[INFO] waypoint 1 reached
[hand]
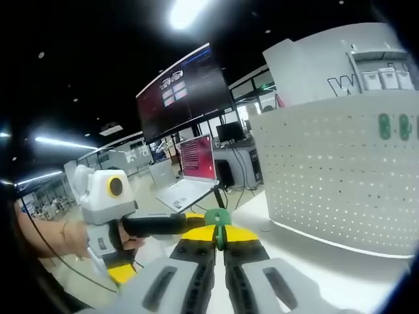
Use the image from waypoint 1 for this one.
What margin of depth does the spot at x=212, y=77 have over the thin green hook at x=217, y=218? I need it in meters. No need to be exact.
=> About 0.4 m.
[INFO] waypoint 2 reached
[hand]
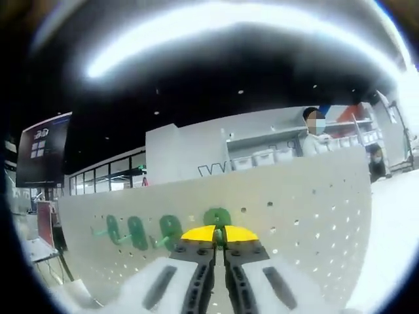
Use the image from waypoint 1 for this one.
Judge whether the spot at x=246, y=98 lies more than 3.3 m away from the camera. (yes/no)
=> Yes.
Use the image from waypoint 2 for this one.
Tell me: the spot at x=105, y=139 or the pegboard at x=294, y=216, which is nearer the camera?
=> The pegboard at x=294, y=216.
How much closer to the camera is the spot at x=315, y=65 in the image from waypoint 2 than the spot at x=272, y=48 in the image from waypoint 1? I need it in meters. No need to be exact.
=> 0.4 m.
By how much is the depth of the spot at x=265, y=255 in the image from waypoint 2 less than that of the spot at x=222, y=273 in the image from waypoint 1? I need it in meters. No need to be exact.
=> 0.2 m.
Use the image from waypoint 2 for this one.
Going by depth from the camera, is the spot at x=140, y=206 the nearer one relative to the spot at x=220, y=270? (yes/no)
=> No.
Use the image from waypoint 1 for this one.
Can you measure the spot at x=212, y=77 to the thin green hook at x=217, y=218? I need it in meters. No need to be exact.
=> About 0.6 m.
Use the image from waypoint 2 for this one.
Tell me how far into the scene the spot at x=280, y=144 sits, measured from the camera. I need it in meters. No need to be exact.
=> About 2.6 m.
